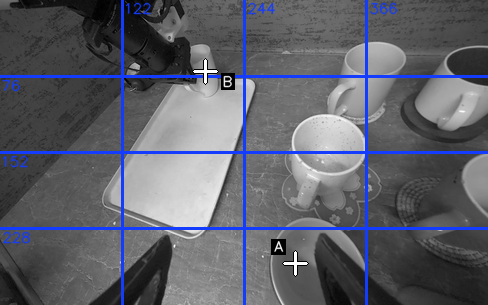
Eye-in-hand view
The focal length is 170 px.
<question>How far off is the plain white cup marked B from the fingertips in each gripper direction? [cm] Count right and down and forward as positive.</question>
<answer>[-8.1, -5.6, 38.9]</answer>
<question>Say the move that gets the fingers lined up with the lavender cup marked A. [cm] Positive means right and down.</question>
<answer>[6.2, 10.6]</answer>
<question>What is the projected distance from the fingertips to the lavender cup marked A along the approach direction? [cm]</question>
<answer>5.3</answer>
